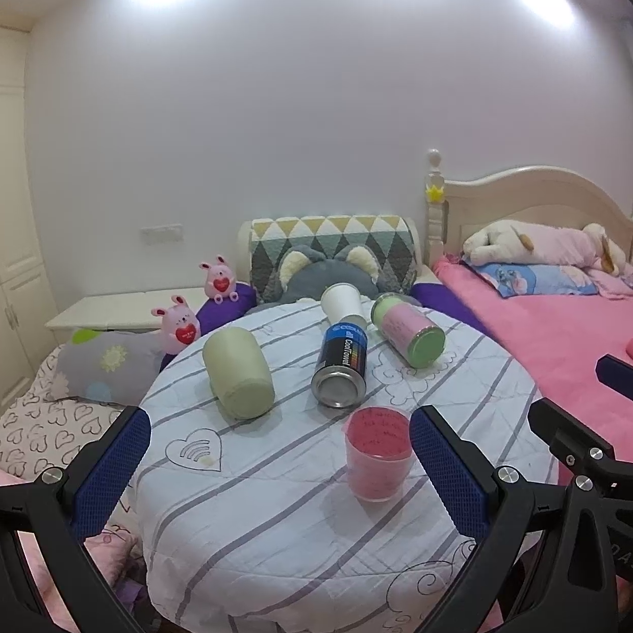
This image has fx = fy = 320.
**With respect to the picture, does the grey plush head down or up to reach the pink translucent cup near x=378, y=453?**
Down

**As the image shows it, is the white paper cup near x=340, y=300 left or right of the pale green cup near x=238, y=372?**
Right

**When the green lid is moved to the grey plush, does it go right or left in the photo?**
Left

